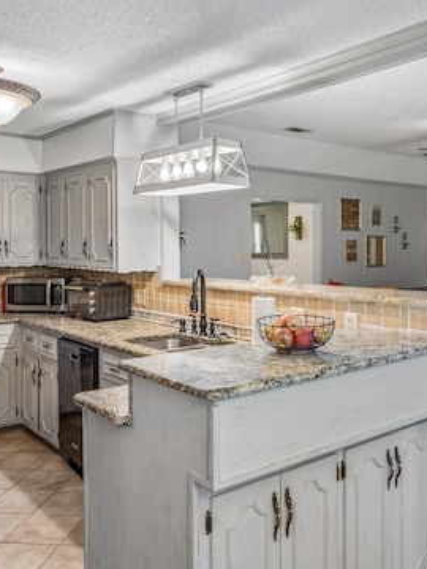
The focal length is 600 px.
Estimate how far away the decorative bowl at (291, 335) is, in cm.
229.7
